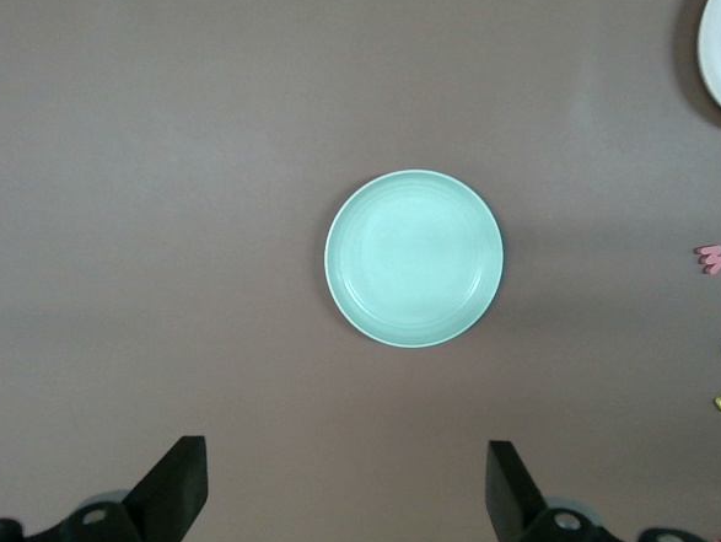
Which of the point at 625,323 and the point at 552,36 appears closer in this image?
the point at 552,36

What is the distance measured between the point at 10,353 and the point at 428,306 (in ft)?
1.65

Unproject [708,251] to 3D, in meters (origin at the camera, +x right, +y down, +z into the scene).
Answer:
(0.415, -0.024, 0.550)

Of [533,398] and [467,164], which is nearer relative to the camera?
[467,164]

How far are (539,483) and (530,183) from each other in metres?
0.38

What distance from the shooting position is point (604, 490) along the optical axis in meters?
0.60

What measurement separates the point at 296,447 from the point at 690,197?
564mm

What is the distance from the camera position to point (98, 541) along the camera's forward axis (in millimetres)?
99

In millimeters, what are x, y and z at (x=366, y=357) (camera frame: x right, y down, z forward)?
(8, 104, 575)

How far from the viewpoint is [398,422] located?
0.59 meters

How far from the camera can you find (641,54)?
1.711ft

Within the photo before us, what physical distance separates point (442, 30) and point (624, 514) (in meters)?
0.65

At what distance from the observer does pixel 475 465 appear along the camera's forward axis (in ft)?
1.96

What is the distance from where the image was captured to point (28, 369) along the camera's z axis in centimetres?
58.0

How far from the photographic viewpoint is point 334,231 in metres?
0.53

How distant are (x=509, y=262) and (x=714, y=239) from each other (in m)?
0.25

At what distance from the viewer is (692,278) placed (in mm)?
559

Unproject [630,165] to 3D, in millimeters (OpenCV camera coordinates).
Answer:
(312, -122, 539)

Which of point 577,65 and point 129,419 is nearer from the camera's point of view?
point 577,65

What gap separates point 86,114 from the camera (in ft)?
1.76

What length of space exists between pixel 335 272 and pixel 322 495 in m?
0.29
